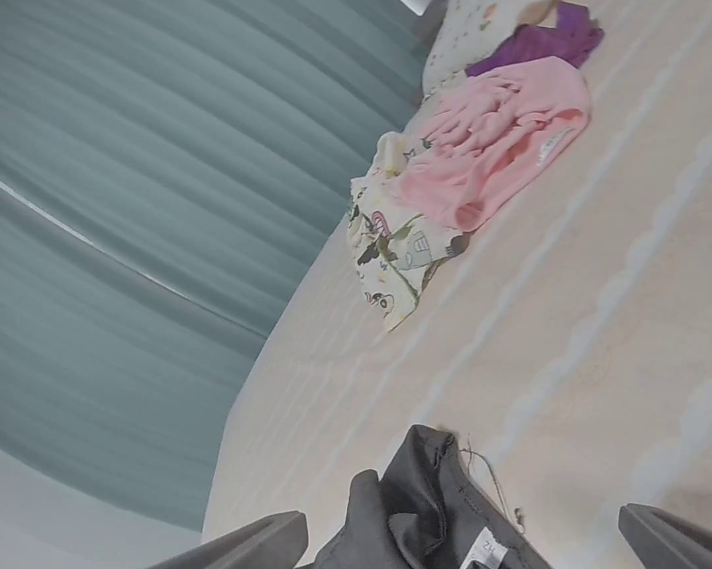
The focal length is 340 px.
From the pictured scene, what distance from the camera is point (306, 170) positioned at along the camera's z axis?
1632 millimetres

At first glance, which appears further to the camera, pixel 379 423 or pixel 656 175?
pixel 379 423

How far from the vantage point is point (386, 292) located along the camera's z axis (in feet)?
1.30

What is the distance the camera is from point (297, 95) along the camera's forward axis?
1.53 m

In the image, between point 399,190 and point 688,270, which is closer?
point 688,270

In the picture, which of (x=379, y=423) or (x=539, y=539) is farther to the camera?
(x=379, y=423)

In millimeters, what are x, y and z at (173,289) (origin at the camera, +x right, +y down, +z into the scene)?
(-894, 2, 1664)

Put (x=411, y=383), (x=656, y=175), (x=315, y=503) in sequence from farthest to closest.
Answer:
(x=315, y=503), (x=411, y=383), (x=656, y=175)

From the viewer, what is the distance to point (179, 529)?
2.00 m

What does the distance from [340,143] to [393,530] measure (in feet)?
5.46

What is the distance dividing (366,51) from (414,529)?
1836 millimetres

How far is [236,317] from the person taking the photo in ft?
5.77

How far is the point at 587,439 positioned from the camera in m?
0.12

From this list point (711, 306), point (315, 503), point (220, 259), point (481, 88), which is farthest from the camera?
point (220, 259)

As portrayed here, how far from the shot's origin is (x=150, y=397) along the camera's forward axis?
1.80m

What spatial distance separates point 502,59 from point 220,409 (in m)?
2.02

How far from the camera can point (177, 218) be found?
1.60m

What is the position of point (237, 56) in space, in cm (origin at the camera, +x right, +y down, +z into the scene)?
(-57.0, -101.2, 144.4)

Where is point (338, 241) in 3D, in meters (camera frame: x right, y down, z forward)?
(-0.053, -0.129, 1.060)

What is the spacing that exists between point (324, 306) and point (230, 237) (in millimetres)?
1104

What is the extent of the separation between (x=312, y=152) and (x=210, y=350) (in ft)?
3.60

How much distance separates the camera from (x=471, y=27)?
76.0cm

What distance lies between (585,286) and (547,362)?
0.166 feet
